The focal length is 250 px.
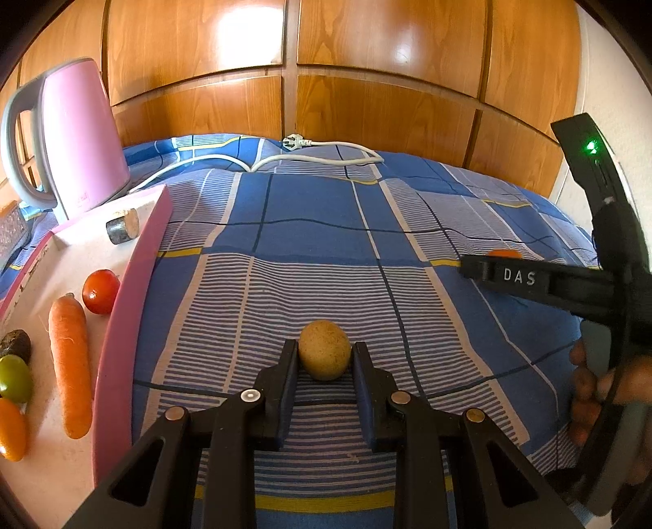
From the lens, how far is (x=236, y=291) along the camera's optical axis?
0.495ft

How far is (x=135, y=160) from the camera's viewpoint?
1.115 ft

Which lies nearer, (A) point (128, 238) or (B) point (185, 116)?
(A) point (128, 238)

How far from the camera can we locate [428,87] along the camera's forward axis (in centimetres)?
33.3

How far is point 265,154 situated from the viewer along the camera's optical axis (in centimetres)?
34.3

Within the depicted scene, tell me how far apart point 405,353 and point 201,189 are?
10.06 inches

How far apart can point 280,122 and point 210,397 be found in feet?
1.439

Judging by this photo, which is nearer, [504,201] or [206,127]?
[504,201]

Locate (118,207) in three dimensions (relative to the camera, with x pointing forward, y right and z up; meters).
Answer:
(0.189, -0.217, 0.080)

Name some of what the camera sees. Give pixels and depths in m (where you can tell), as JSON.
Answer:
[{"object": "carrot", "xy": [71, 366]}, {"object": "blue checked cloth", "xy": [326, 252], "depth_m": 0.190}, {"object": "orange fruit", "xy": [12, 433]}, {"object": "dark cylinder", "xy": [122, 226], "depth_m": 0.162}, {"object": "tomato", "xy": [100, 291]}, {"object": "pink-rimmed tray", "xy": [122, 309], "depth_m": 0.099}]

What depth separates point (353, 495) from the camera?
0.072 m

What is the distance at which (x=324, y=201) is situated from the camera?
0.245 m

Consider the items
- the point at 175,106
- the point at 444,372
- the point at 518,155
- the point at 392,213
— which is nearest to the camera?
the point at 444,372

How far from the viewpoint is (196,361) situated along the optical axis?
0.112m

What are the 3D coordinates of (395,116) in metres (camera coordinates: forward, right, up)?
(0.378, 0.135, 0.311)

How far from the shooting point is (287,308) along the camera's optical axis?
0.146 metres

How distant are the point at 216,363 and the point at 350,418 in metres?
0.070

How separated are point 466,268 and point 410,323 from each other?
75 mm
